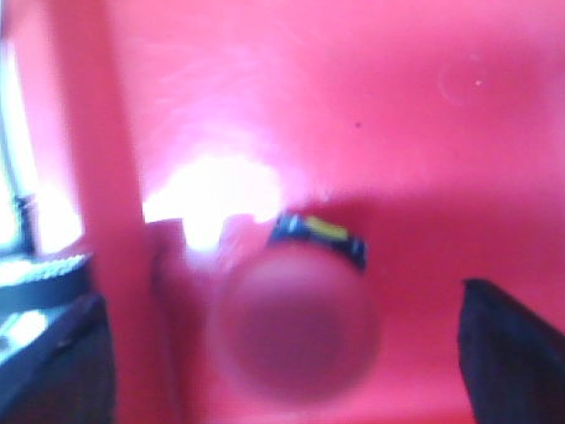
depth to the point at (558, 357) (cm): 8.7
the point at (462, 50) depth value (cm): 19.8
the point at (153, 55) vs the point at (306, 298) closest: point at (306, 298)
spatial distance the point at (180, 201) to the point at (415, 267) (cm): 8.3
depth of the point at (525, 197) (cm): 20.2
